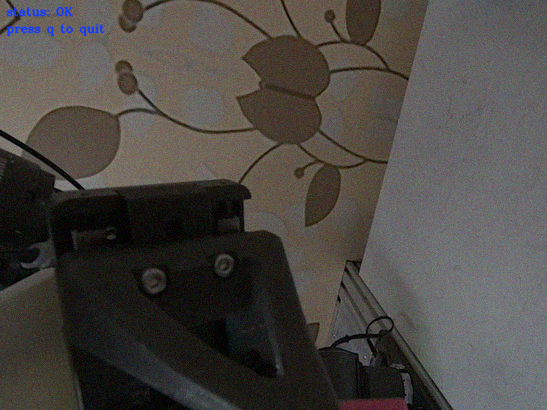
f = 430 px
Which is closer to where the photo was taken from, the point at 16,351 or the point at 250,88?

point at 16,351

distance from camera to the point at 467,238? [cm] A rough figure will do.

44

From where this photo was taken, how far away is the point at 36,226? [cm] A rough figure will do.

22

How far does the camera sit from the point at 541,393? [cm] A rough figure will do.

31

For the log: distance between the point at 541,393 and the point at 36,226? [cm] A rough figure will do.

36

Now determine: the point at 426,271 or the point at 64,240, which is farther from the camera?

point at 426,271

